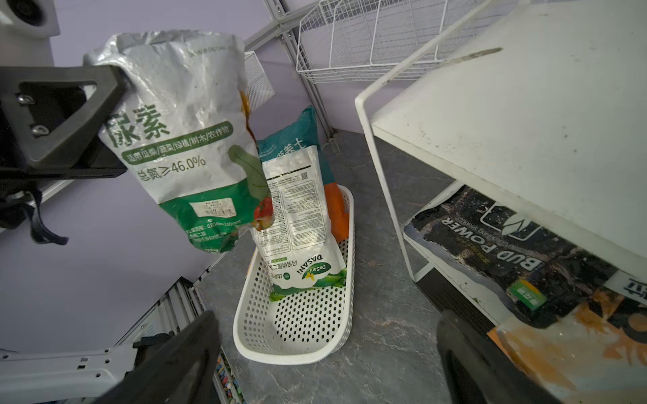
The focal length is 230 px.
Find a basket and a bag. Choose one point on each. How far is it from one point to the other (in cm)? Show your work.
Basket: pixel (293, 330), depth ≈ 47.1 cm
Bag: pixel (297, 246), depth ≈ 46.4 cm
Gap across the image ≈ 16.5 cm
Depth gap = 47.1 - 46.4 = 0.7 cm
Straight-line distance = √(gap across the image² + depth gap²) = √(16.5² + 0.7²) = 16.5 cm
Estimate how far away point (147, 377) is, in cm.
6.4
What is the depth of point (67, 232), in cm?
51.2
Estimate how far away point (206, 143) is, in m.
0.164
